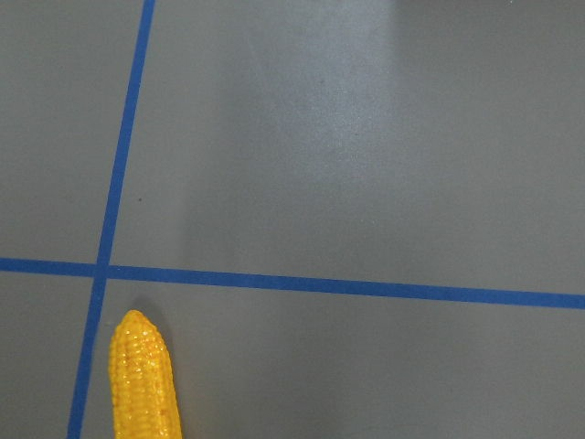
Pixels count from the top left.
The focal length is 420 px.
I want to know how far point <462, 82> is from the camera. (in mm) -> approximately 341 mm
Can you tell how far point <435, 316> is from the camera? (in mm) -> approximately 303 mm
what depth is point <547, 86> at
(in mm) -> approximately 338 mm
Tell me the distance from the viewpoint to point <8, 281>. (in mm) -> approximately 318 mm
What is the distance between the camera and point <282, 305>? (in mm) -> approximately 308 mm
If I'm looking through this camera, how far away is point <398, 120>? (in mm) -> approximately 336 mm
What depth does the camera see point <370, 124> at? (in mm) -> approximately 336 mm
